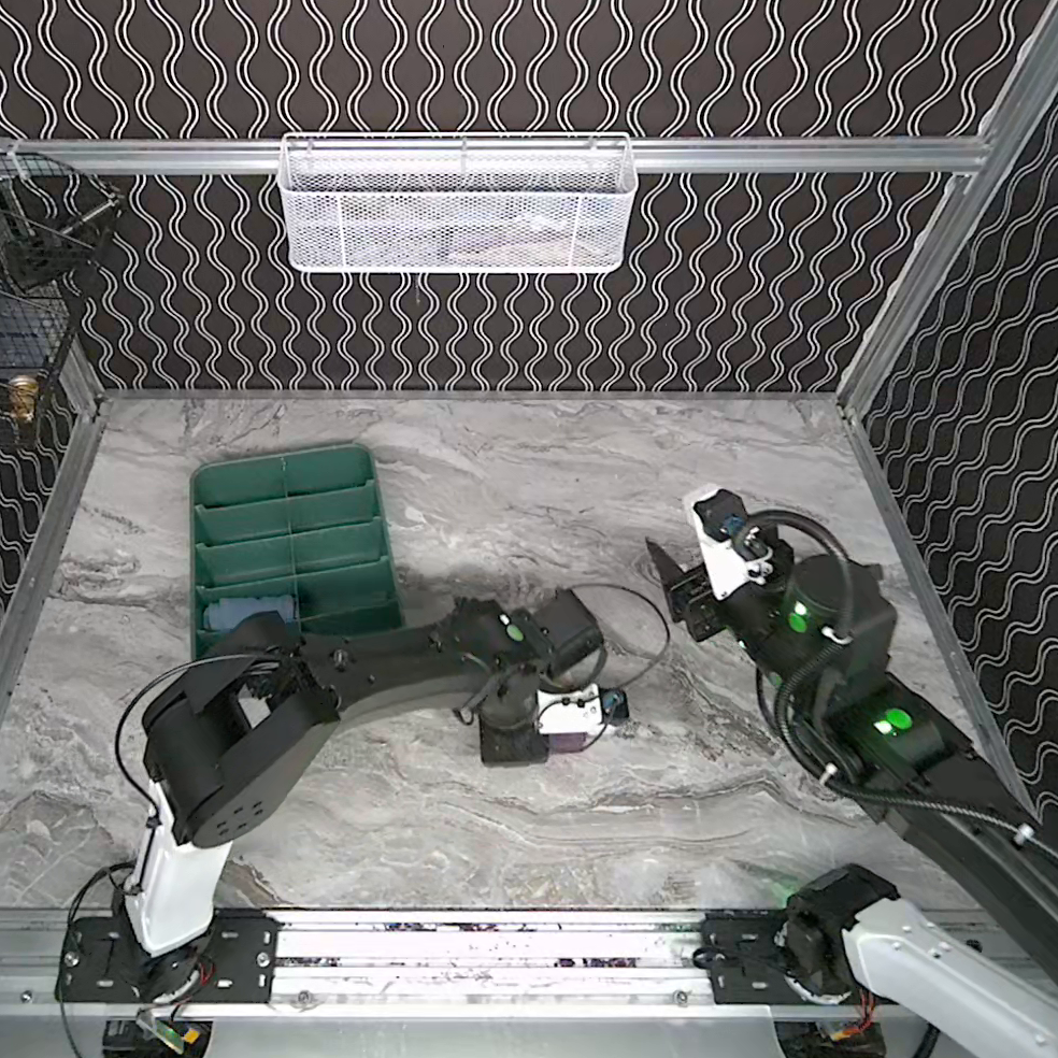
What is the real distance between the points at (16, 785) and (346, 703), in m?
0.555
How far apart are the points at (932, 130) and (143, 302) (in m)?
1.033
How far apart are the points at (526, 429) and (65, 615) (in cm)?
67.5
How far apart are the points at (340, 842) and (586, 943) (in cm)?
26.1
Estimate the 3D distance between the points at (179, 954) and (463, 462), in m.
0.695
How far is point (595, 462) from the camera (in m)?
1.157
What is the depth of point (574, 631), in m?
0.720
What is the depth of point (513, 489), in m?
1.123
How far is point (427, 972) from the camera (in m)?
0.760
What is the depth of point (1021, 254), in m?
0.912
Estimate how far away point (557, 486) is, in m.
1.127
